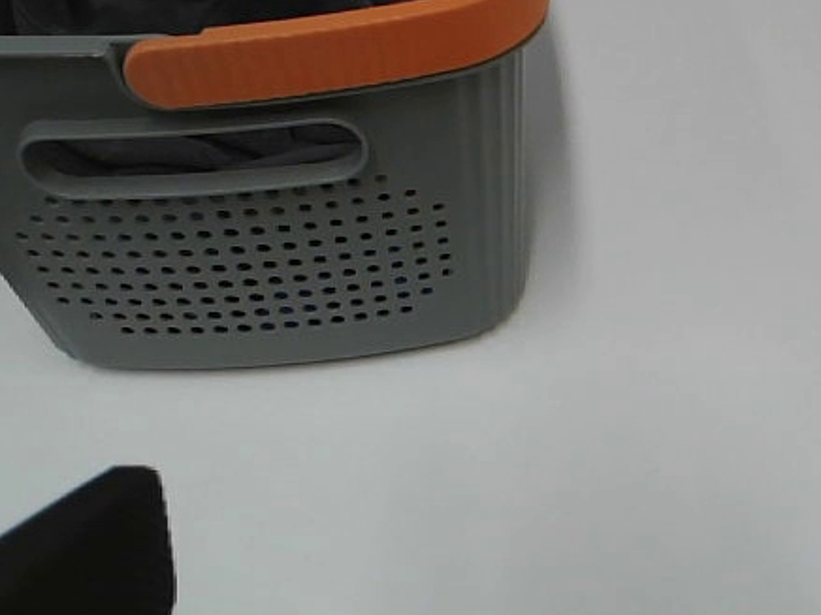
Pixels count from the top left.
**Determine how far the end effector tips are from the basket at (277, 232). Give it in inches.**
10.8 in

